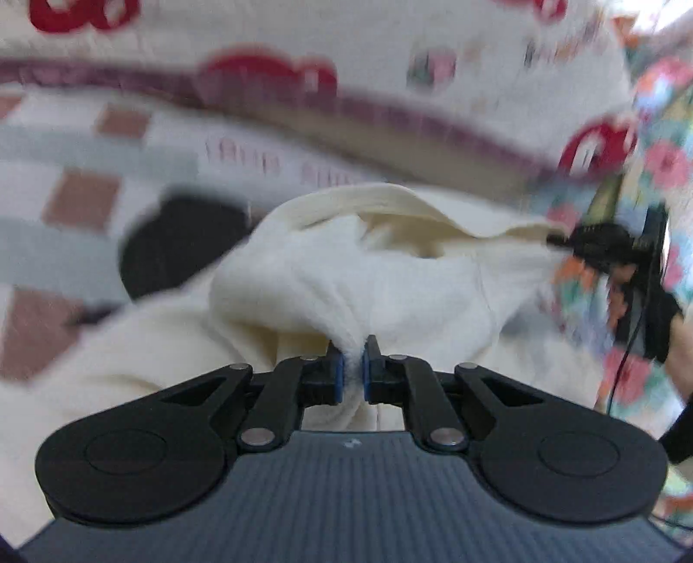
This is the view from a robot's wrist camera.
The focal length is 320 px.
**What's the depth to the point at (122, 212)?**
25.5 centimetres.

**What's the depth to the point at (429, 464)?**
5.5 centimetres.

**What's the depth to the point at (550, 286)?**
73.4 centimetres.

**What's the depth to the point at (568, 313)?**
68.0 centimetres.

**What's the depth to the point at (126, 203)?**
26.3 centimetres.

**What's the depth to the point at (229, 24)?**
29.7 centimetres.

